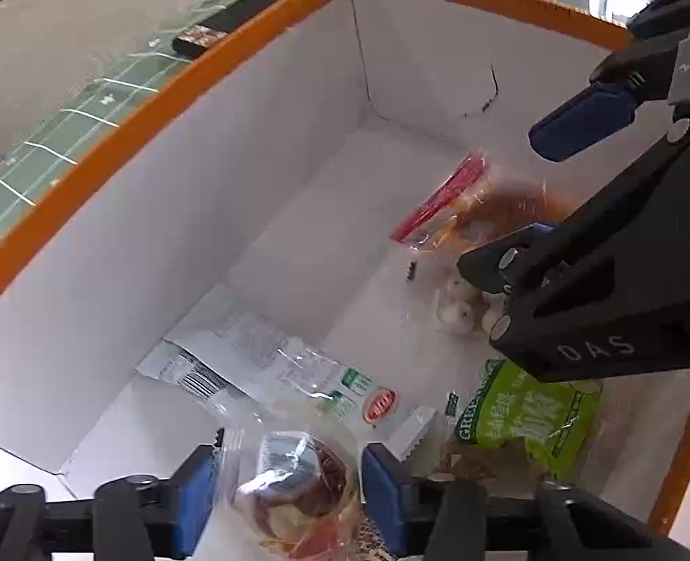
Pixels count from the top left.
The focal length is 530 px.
<question>Of point column 645, row 310 and point column 110, row 413, which lies nearer to the camera?</question>
<answer>Point column 645, row 310.</answer>
<question>Can you tell how much farther the camera is from point column 170, row 250 than from point column 585, row 504?</question>
<answer>15 centimetres.</answer>
<question>Does the gap between the lens and point column 428, row 320 exceed 20 centimetres?</question>
<answer>Yep.</answer>
